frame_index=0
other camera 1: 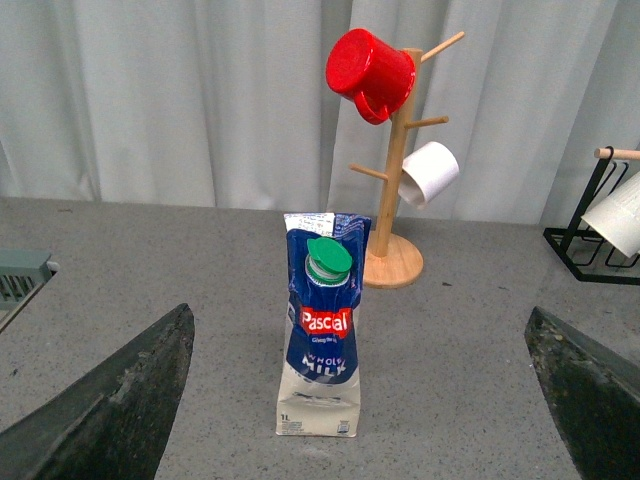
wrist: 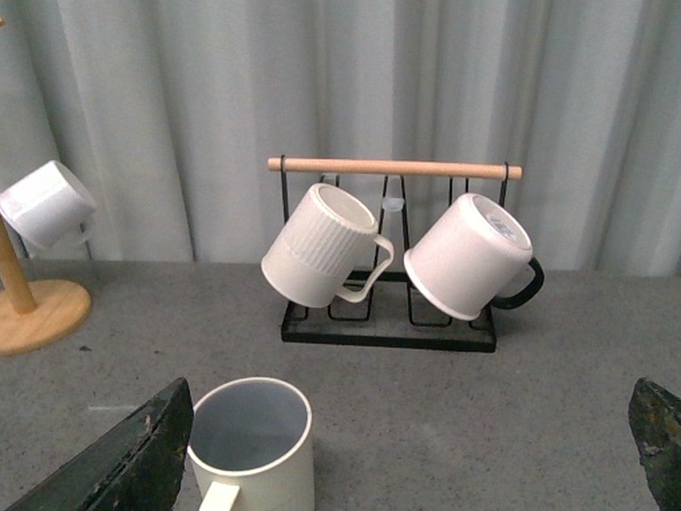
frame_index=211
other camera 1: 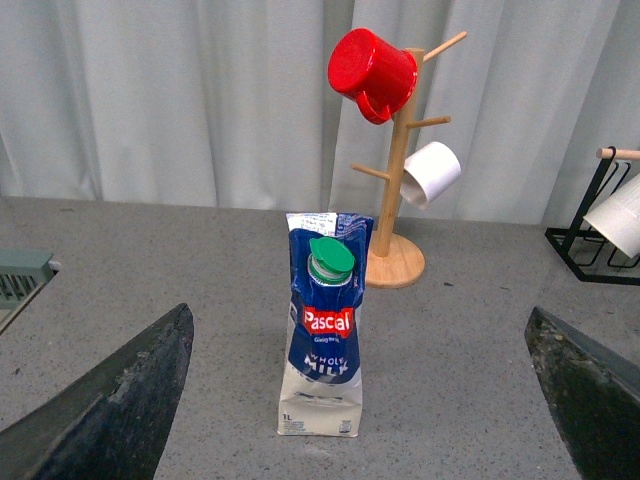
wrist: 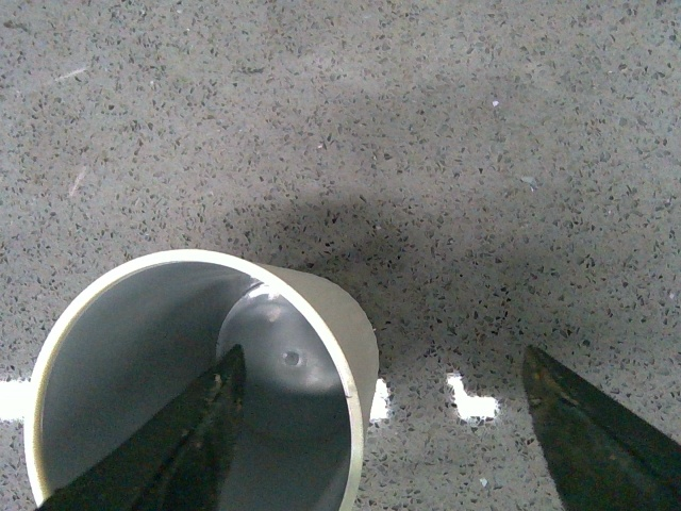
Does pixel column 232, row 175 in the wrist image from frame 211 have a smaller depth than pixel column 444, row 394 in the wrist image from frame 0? Yes
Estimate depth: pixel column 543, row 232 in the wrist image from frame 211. Approximately 17.5 cm
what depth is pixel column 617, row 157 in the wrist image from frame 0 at Approximately 62.7 cm
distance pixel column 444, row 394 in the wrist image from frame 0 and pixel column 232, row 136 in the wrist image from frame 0 Approximately 37.8 cm
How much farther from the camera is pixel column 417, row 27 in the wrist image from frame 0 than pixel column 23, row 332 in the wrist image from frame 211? 37.8 cm
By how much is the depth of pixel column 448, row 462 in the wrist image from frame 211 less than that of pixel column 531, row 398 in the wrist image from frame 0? 30.9 cm
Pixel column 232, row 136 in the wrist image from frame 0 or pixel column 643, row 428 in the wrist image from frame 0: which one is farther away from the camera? Pixel column 232, row 136 in the wrist image from frame 0
